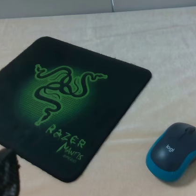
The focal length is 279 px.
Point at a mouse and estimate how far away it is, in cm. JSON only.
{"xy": [177, 151], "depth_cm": 36.6}
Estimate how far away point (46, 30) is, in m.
0.664
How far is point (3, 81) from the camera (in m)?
0.552
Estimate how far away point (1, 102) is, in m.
0.514
